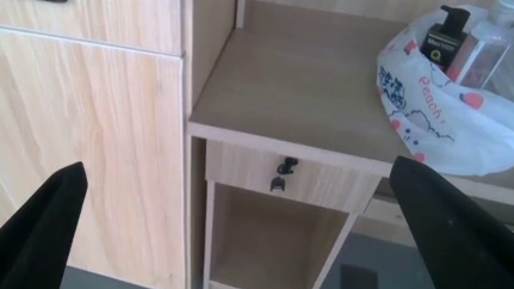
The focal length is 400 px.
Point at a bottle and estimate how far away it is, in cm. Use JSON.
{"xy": [490, 38], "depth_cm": 50.9}
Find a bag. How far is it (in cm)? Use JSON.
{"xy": [469, 129], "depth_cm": 50.8}
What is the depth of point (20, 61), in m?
0.598
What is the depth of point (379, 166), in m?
0.561
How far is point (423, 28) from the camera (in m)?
0.627
